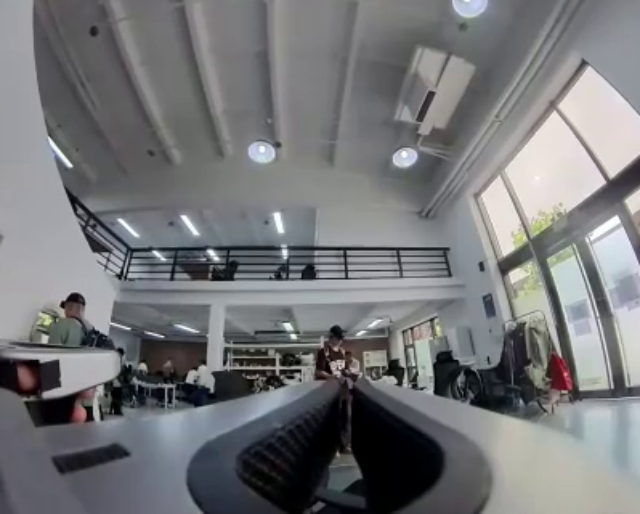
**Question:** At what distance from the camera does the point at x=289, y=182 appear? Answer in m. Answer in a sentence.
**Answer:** The range from the camera to the point at x=289, y=182 is 6.271 m.

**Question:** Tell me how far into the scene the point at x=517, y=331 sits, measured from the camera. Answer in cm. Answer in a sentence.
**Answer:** The distance between the lens and the point at x=517, y=331 is 323.8 cm.

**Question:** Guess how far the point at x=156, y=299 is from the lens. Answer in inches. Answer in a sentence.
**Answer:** In this image, the depth of the point at x=156, y=299 is roughly 188.3 in.

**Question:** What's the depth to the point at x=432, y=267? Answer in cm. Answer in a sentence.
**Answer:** In this image, the depth of the point at x=432, y=267 is roughly 556.6 cm.

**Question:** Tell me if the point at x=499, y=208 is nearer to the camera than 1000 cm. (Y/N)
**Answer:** Y

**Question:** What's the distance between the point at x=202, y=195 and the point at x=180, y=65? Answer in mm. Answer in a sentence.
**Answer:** The vector from the point at x=202, y=195 to the point at x=180, y=65 has a length of 3121 mm.

